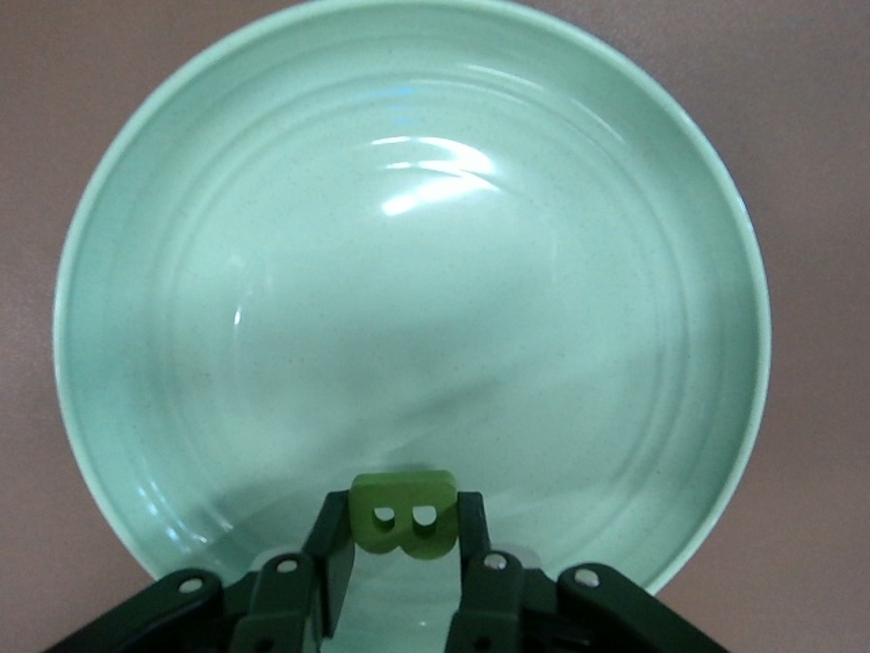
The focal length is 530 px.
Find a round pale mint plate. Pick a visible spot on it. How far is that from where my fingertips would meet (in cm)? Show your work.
Where the fingertips would meet: at (403, 520), depth ≈ 16.4 cm
Round pale mint plate: at (163, 272), depth ≈ 15.6 cm
Forward = object depth - fingertip depth = 15.6 - 16.4 = -0.8 cm
Right of the fingertips ≈ -7.1 cm
Down from the fingertips ≈ -7.6 cm
Straight-line distance = √(forward² + right² + down²) = √((-0.8)² + (-7.1)² + (-7.6)²) = 10.4 cm
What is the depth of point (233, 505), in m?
0.171
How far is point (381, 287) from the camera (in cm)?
16.2
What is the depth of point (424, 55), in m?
0.141
